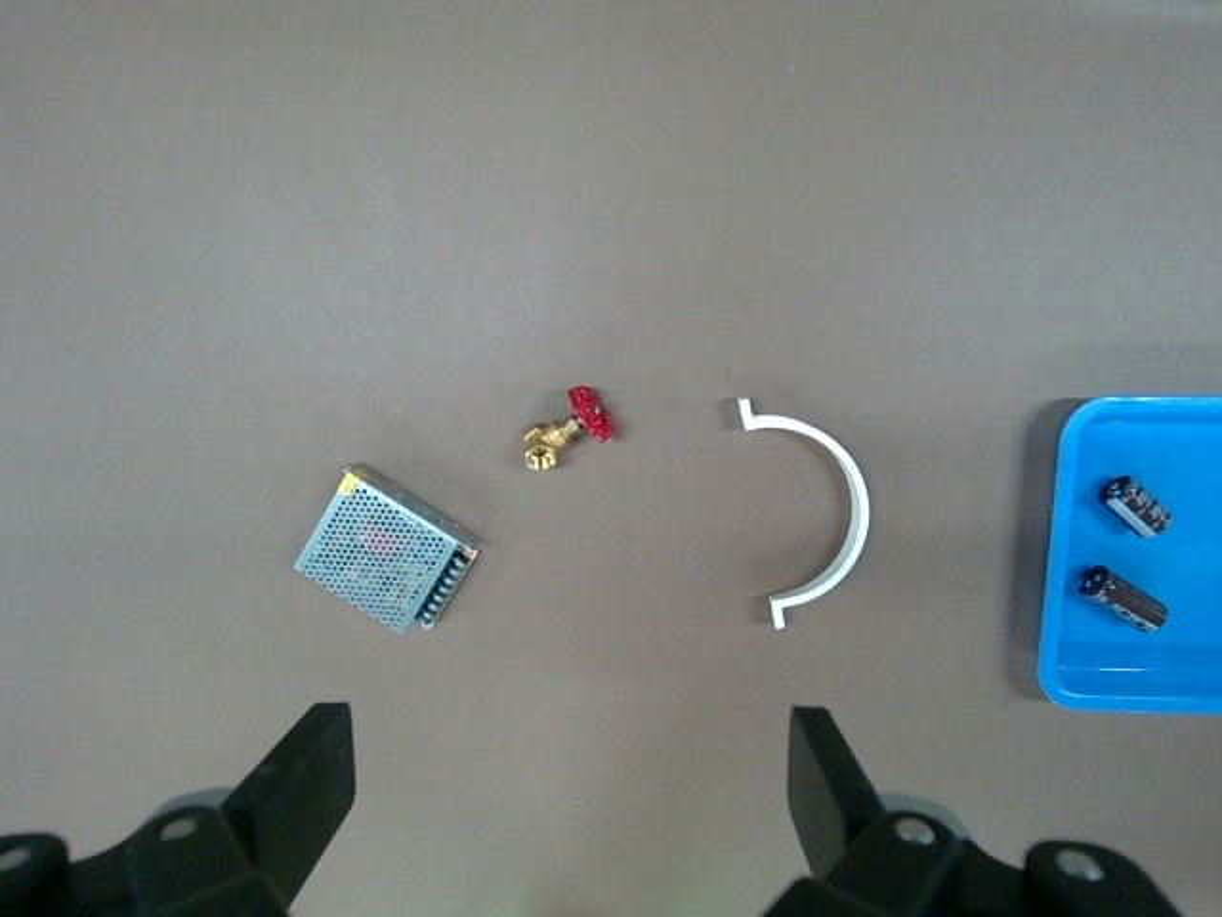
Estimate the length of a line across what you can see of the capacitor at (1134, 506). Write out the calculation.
Actual size ≈ 5.5 cm
Edges: (1109, 481), (1159, 531)
Size in pixels = √((1159 − 1109)² + (531 − 481)²) = 71 px
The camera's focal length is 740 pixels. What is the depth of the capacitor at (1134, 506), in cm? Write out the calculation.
Distance = focal length × actual size / size in pixels = 740 × 5.5 / 71 = 57.3 cm
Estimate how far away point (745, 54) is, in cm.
58.2
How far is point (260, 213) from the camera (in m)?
0.619
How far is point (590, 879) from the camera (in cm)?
70.1
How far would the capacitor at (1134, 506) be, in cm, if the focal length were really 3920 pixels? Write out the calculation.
Distance = focal length × actual size / size in pixels = 3920 × 5.5 / 71 = 303.7 cm
